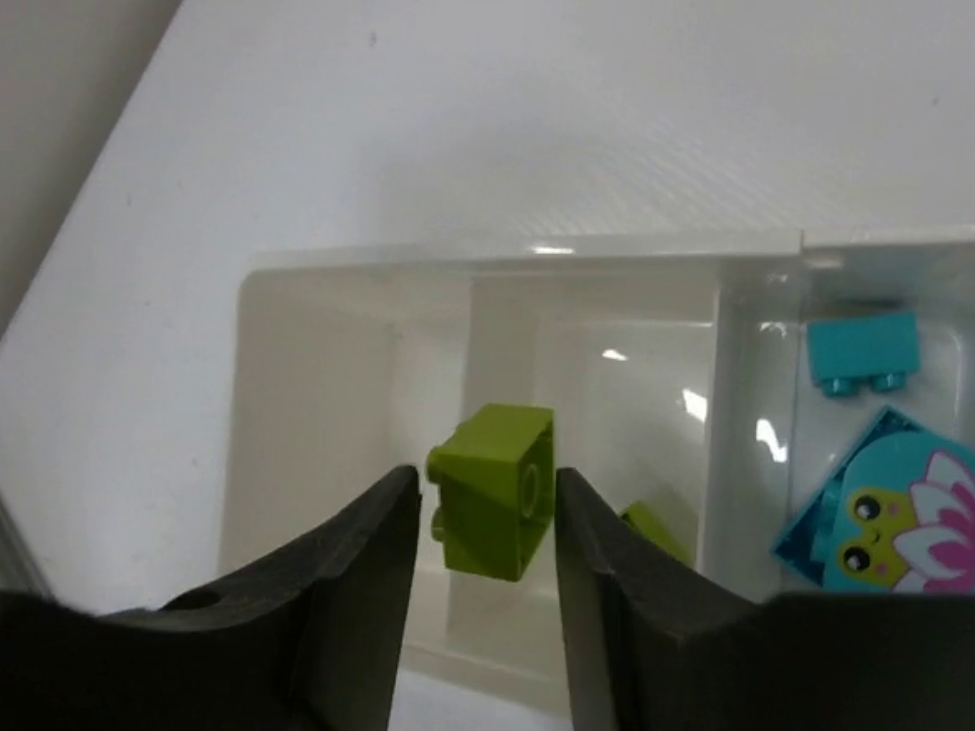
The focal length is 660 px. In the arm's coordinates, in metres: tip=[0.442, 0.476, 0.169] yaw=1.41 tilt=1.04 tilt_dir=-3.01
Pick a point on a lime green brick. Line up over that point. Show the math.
Lime green brick: pixel (493, 471)
Going straight down, the gripper lands at: (484, 479)
Offset right in the image ~ 0.006 m
Offset up in the image ~ 0.002 m
Image right, in the arm's axes = (cos(yaw), sin(yaw)) = (cos(1.41), sin(1.41)) = (0.160, 0.987)
Image up, in the arm's axes = (-sin(yaw), cos(yaw)) = (-0.987, 0.160)
Move = offset right * image right + offset up * image up = 0.006 * (0.160, 0.987) + 0.002 * (-0.987, 0.160) = (-0.001, 0.006) m
New position = tip + move = (0.442, 0.476) + (-0.001, 0.006) = (0.441, 0.482) m
Distance to move = sqrt((-0.001)**2 + 0.006**2) = 0.006 m
Lined up already (within 0.02 m)? 0.006 < 0.02, so yes
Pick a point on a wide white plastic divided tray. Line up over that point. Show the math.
Wide white plastic divided tray: pixel (660, 349)
Going straight down, the gripper lands at: (484, 479)
Offset right in the image ~ 0.010 m
Offset up in the image ~ 0.050 m
Image right, in the arm's axes = (cos(yaw), sin(yaw)) = (cos(1.41), sin(1.41)) = (0.160, 0.987)
Image up, in the arm's axes = (-sin(yaw), cos(yaw)) = (-0.987, 0.160)
Move = offset right * image right + offset up * image up = 0.010 * (0.160, 0.987) + 0.050 * (-0.987, 0.160) = (-0.048, 0.018) m
New position = tip + move = (0.442, 0.476) + (-0.048, 0.018) = (0.394, 0.494) m
Distance to move = sqrt((-0.048)**2 + 0.018**2) = 0.051 m
Lined up already (within 0.02 m)? 0.051 >= 0.02, so no
